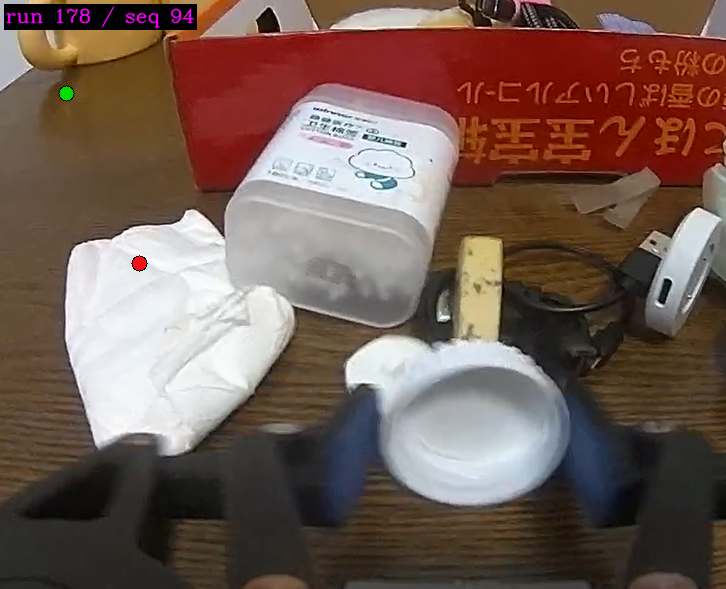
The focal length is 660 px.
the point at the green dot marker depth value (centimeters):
43.5
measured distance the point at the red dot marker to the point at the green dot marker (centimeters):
28.0
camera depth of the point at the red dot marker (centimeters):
23.0
